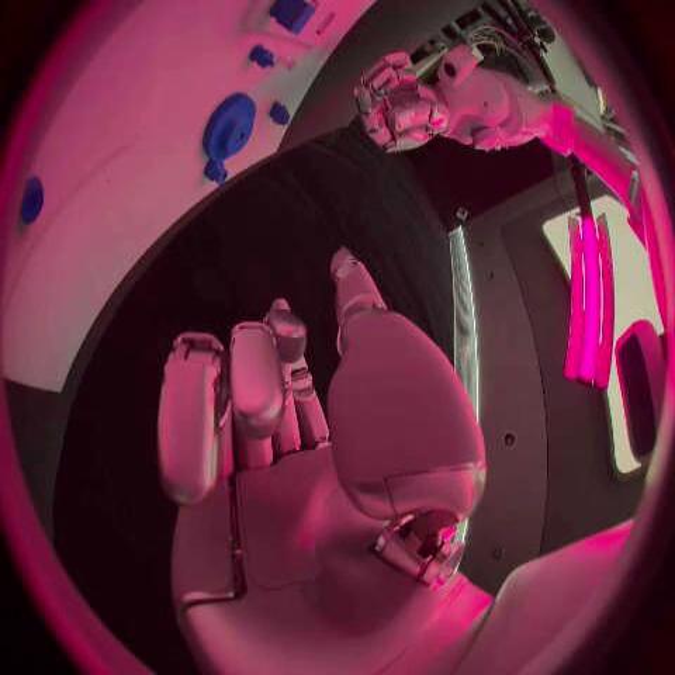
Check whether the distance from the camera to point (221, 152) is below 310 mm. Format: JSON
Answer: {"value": true}
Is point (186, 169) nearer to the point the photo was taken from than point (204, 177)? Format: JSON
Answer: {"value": true}
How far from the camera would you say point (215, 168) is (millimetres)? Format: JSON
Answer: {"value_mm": 142}
